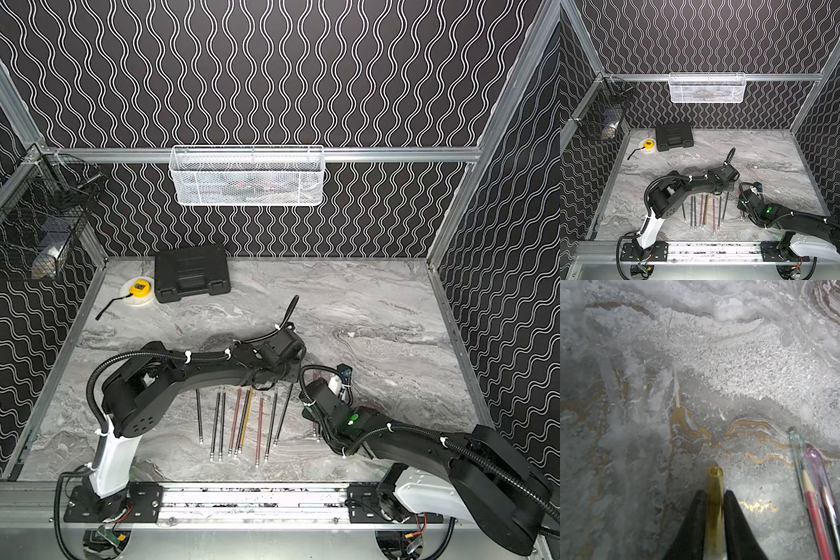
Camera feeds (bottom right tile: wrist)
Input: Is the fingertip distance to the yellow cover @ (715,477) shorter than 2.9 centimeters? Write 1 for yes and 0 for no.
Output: 1
